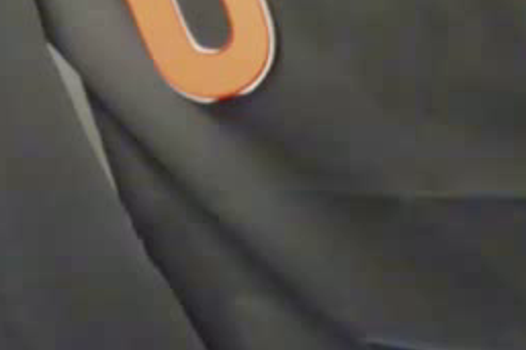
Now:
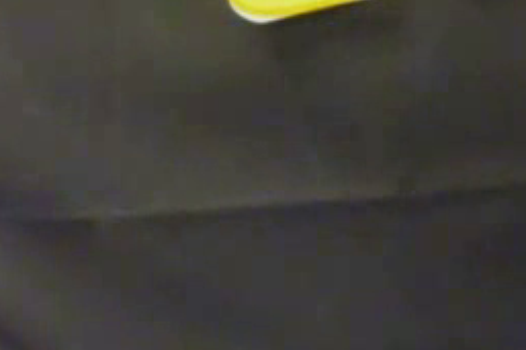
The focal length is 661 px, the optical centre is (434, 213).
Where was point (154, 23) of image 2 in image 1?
[477, 49]
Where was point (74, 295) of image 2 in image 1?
[371, 260]
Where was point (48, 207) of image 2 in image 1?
[366, 184]
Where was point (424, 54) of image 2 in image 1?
out of view
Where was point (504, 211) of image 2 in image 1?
out of view
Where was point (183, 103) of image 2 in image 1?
[501, 112]
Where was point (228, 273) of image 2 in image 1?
[512, 249]
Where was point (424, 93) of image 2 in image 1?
out of view
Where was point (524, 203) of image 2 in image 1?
out of view
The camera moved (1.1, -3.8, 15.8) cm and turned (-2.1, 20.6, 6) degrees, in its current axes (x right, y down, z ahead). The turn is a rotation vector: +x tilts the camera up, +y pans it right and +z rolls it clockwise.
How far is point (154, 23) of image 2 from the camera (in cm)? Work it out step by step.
Match in image 1: (477, 49)
Lens distortion: too large to triangulate
Estimated depth ~ 42.3 cm
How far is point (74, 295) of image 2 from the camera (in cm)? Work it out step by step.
Match in image 1: (371, 260)
Lens distortion: too large to triangulate
Estimated depth ~ 64.1 cm
